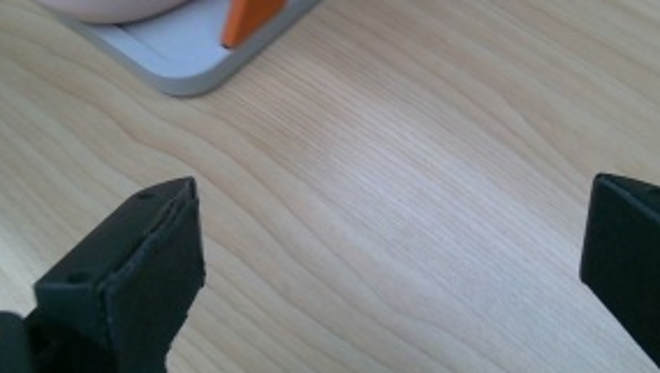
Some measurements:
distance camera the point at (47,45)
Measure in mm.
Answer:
about 247 mm
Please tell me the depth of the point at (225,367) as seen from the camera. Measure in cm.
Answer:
about 17.8 cm
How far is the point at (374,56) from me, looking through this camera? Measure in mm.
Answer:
about 244 mm
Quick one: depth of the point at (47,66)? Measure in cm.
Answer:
about 24.1 cm
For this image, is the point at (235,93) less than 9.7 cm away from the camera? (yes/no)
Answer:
no
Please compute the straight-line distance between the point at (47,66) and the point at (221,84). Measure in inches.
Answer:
about 3.3 in
